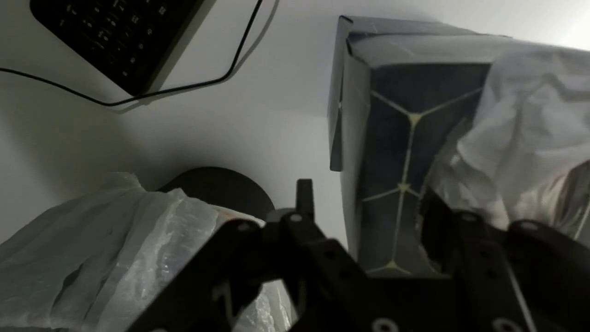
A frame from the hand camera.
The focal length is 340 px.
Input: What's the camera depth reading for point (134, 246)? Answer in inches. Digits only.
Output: 8.3
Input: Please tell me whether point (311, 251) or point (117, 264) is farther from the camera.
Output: point (117, 264)
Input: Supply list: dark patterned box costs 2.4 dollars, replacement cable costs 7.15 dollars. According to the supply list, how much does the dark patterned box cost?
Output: 2.4 dollars
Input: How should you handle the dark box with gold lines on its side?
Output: Grip it gently by its sides so you don't crush it or tear the thin white material at its opening.
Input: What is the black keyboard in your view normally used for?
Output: It is used for typing text and commands into a computer.
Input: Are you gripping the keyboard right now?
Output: No, the keyboard is lying on the white surface, away from your gripper.
